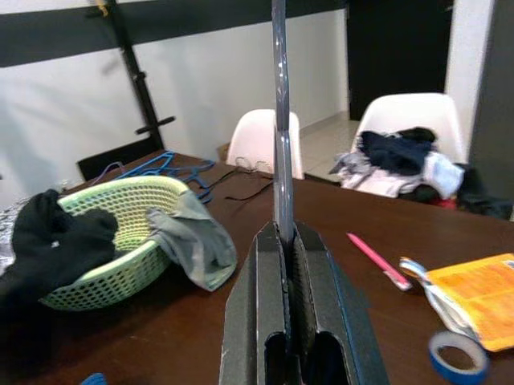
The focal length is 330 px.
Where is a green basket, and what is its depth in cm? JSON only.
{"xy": [115, 281], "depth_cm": 43.4}
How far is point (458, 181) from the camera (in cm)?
88.4
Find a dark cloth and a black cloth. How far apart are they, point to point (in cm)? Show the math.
Dark cloth: at (398, 156), depth ≈ 88.1 cm
Black cloth: at (58, 246), depth ≈ 40.7 cm
Offset in the image plane ≈ 66.1 cm
Depth offset = 88.1 − 40.7 = 47.4 cm
Distance = √(offset in the image plane² + depth offset²) = √(66.1² + 47.4²) = 81.3 cm
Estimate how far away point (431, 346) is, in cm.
31.7
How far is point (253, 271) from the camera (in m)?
0.08
